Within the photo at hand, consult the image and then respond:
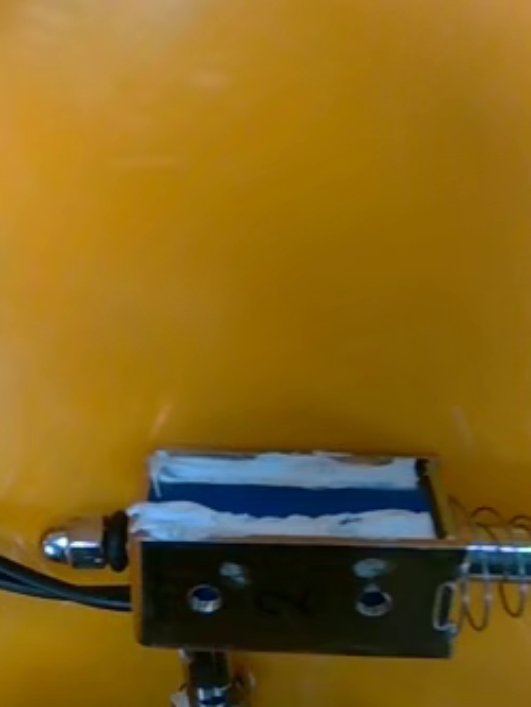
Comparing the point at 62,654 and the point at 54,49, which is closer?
the point at 54,49

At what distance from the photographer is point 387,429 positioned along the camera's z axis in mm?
87

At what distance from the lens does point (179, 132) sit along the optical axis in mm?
77

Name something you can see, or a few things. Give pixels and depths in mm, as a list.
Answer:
- glossy yellow bins (258,45): 74 mm

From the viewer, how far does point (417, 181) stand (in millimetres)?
78

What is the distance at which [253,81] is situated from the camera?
2.97 inches

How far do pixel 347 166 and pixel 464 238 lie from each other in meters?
0.013

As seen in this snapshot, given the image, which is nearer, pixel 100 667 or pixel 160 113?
pixel 160 113

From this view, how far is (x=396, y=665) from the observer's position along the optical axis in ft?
0.319

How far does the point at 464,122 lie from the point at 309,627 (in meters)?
0.048

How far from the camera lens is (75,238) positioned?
0.080m

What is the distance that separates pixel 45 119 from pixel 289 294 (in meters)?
0.028

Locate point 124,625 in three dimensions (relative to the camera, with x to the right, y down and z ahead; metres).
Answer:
(-0.016, 0.032, 0.095)

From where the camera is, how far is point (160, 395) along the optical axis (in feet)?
0.281

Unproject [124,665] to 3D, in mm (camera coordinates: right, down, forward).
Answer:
(-17, 37, 97)

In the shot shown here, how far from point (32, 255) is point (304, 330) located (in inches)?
1.09

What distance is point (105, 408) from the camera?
8.6 cm
